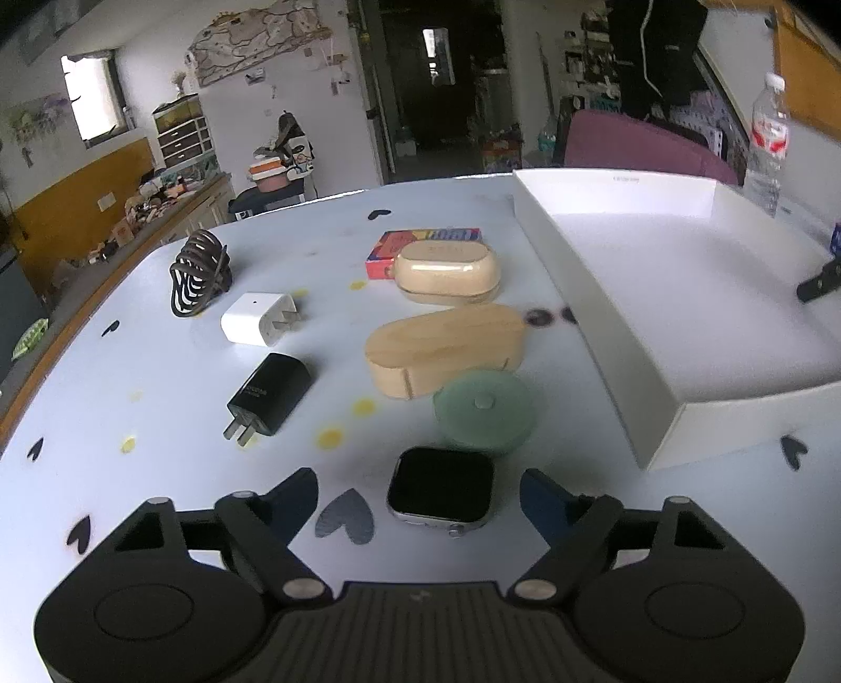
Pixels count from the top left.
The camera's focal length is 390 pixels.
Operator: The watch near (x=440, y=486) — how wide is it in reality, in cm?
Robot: About 4.3 cm
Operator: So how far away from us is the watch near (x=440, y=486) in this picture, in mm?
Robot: About 158 mm
